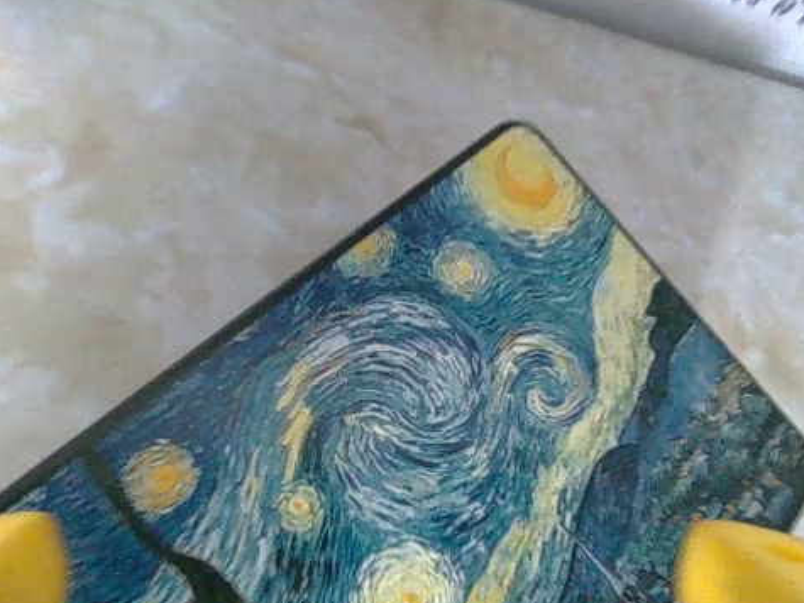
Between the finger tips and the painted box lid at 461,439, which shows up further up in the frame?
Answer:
the painted box lid at 461,439
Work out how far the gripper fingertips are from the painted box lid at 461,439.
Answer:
10.9 centimeters
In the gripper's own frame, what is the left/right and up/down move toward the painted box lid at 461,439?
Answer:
2.7 centimeters right, 5.0 centimeters down
